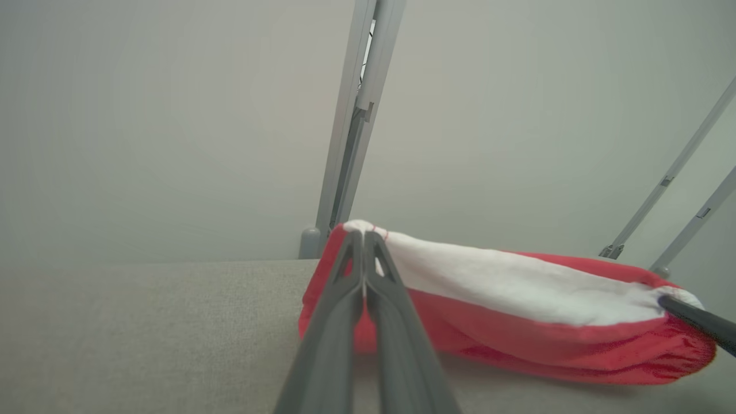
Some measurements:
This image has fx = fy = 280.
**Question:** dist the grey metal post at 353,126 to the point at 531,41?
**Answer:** 38 cm.

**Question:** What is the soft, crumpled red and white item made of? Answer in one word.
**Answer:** Fabric

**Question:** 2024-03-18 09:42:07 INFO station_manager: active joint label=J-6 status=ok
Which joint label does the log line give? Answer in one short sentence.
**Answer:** The joint label is J-6.

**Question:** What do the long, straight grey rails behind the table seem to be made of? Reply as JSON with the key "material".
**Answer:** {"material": "metal"}

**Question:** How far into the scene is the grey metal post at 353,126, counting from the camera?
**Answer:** 53 cm.

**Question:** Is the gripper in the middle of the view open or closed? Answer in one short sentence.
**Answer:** The gripper looks closed, with its finger tips close together.

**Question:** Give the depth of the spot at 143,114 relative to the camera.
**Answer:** 41 cm.

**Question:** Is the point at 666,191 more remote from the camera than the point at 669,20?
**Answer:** Yes.

